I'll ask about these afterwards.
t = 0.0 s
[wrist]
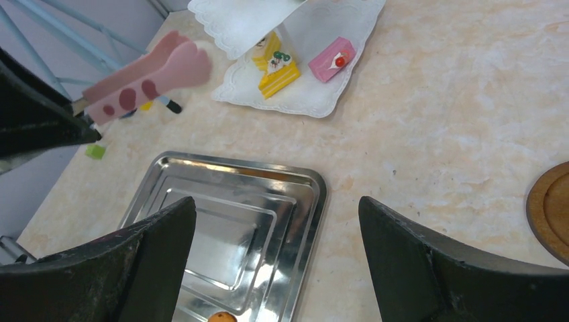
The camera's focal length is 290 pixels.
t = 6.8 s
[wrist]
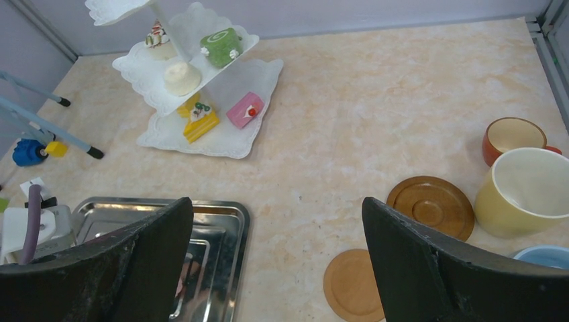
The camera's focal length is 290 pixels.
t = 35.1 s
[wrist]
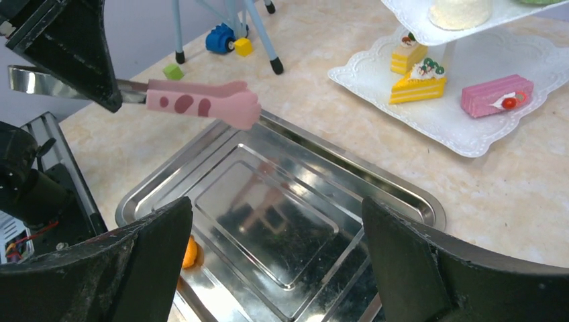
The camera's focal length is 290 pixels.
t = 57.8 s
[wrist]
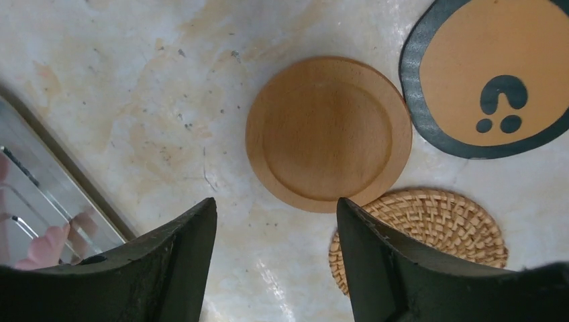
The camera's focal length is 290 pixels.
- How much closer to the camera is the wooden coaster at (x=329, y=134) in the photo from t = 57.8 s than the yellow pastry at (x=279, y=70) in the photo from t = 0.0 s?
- 30.6 cm
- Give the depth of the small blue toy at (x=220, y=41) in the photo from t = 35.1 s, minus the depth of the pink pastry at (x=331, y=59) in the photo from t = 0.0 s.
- 16.1 cm
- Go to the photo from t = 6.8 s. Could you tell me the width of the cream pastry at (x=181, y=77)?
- 5.5 cm
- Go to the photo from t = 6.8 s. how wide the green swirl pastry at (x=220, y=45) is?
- 5.8 cm
